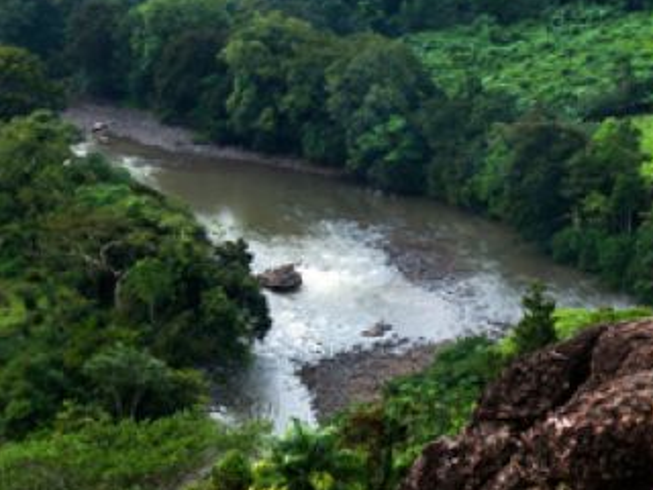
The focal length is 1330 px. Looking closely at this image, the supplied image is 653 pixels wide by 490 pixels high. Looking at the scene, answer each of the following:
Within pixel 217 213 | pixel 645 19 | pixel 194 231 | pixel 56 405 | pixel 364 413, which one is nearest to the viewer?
pixel 364 413

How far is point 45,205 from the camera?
4779cm

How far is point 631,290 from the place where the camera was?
46.1 metres

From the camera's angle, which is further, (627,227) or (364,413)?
(627,227)

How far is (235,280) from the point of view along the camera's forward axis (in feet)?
144

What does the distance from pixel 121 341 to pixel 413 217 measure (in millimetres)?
19396

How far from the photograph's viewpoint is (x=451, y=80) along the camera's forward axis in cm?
6708

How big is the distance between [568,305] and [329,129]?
18929mm

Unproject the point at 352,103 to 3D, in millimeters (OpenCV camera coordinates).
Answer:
(1216, -6321, 60212)

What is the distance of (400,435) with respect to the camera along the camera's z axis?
2809cm

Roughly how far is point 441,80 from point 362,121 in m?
9.67

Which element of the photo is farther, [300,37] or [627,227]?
[300,37]

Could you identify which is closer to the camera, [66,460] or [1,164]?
[66,460]

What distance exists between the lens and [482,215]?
5568 centimetres

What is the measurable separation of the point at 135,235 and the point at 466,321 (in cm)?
1106

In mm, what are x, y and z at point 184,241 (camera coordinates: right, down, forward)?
(-4390, -93, 44057)

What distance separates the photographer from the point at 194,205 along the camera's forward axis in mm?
57902

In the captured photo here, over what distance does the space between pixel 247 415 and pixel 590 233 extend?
16.0 meters

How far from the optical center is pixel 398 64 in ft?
199

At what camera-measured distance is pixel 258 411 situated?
3994 centimetres

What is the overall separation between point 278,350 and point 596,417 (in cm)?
4109

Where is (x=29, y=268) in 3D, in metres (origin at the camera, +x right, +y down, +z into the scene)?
(-9.54, 0.78, 46.29)

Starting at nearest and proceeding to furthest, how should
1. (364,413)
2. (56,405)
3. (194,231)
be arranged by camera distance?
(364,413) < (56,405) < (194,231)
